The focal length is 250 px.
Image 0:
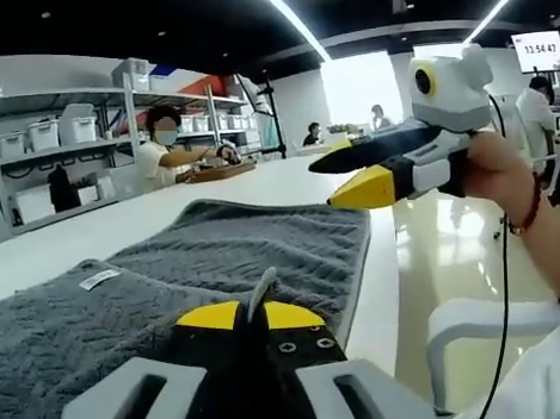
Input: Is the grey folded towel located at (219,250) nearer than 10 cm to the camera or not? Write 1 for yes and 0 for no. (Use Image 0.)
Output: 0
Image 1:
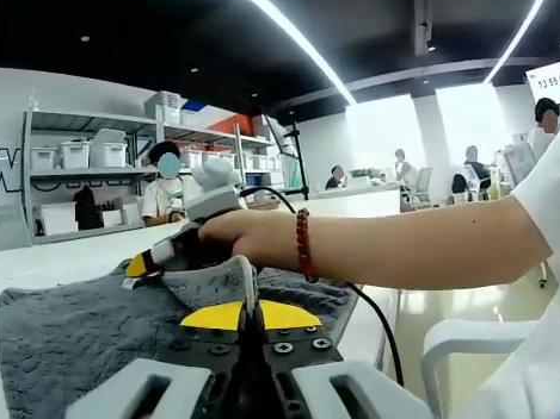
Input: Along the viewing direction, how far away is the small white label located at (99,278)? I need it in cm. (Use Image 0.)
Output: 23.2 cm
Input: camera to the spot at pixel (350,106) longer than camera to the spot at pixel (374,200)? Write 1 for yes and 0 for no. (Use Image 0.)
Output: 1
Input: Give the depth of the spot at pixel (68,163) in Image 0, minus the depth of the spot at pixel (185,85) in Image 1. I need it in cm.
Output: -136.4 cm
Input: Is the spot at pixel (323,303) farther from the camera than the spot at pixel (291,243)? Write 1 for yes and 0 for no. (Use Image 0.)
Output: 0
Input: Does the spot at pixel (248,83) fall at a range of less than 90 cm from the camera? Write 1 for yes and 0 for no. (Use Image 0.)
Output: 0
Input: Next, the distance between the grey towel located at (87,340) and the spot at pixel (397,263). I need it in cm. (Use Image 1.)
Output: 26.5 cm
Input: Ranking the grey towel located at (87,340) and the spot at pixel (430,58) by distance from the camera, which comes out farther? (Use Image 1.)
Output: The spot at pixel (430,58)
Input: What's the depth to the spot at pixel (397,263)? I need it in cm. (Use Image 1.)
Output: 18.4 cm
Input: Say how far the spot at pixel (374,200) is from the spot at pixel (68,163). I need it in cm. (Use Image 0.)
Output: 307.1 cm
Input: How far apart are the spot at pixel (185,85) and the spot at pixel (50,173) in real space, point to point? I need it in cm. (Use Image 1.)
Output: 262.9 cm
